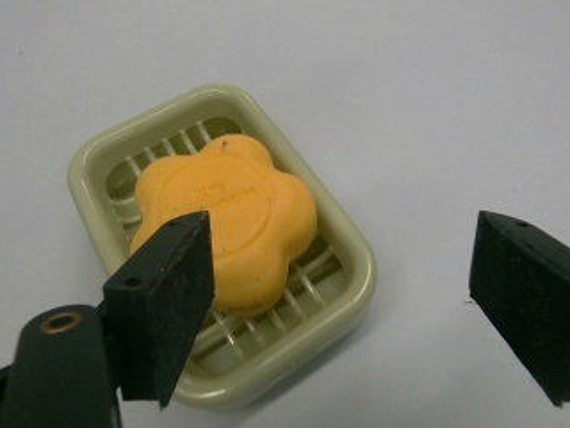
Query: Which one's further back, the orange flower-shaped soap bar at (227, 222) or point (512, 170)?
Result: Point (512, 170) is more distant.
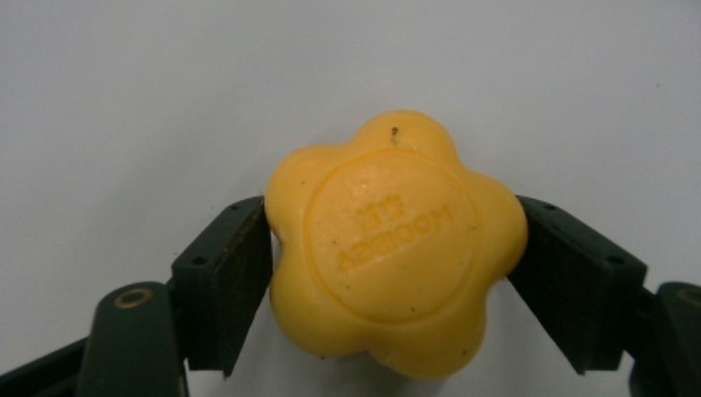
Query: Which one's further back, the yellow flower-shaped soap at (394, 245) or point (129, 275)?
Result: Point (129, 275) is more distant.
